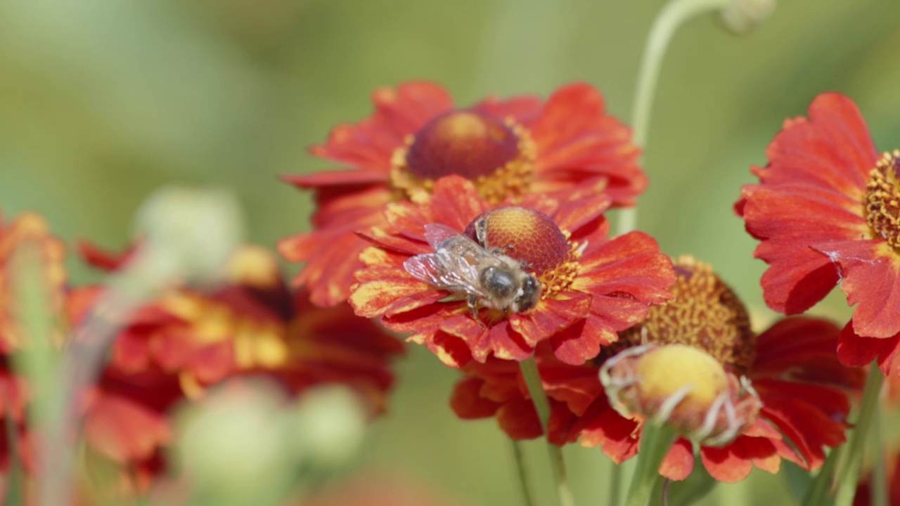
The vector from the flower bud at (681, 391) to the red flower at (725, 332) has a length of 4 cm.
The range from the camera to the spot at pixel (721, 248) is 31 cm.
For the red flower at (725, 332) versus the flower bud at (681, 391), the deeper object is the red flower.
